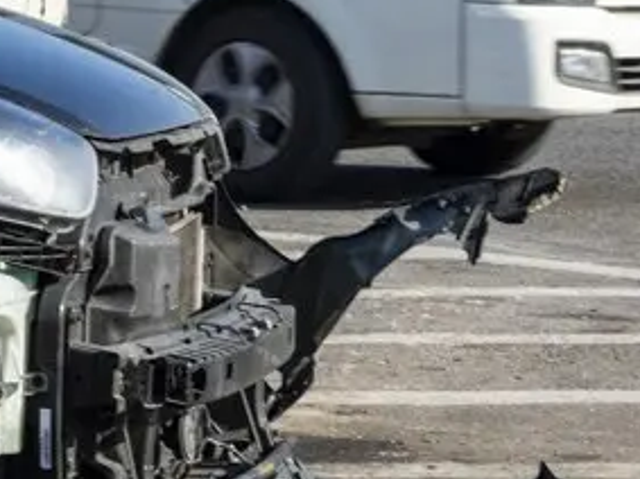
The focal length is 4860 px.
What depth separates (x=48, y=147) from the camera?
351 inches

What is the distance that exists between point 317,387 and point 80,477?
185 inches

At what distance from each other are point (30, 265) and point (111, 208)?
0.42 m

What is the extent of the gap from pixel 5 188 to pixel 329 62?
33.2 feet

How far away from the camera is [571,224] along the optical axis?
60.8 ft

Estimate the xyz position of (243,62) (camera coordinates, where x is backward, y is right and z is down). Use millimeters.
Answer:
(-18973, -300, -693)

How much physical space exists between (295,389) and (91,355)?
7.03 feet

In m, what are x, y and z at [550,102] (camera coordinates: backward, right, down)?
(-18.16, 0.86, -0.51)

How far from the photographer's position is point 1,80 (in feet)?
30.0

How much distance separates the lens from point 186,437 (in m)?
9.49

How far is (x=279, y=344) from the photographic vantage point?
31.7 feet

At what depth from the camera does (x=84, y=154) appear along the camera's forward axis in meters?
9.04

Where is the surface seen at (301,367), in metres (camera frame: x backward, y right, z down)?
(-10.83, -0.04, 0.28)

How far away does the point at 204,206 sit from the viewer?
10366 mm

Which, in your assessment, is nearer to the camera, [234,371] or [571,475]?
[234,371]

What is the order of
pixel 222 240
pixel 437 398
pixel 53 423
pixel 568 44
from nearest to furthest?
1. pixel 53 423
2. pixel 222 240
3. pixel 437 398
4. pixel 568 44

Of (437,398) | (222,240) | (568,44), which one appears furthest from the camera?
(568,44)

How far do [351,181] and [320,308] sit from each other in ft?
31.3

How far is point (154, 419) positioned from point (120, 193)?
50cm

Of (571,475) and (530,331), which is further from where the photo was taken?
(530,331)

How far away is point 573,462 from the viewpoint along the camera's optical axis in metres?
12.2

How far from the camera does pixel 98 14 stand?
63.3ft
